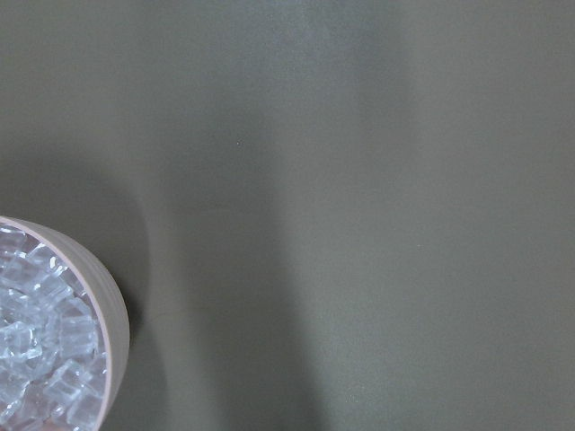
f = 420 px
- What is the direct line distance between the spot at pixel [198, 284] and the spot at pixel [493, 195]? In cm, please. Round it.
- 26 cm
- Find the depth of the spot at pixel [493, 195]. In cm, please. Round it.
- 34 cm
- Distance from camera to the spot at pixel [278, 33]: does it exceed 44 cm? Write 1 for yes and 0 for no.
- 0
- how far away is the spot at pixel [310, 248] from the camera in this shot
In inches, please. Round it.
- 14 in
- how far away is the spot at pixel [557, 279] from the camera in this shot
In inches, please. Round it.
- 13 in
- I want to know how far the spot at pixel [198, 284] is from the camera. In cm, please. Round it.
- 37 cm
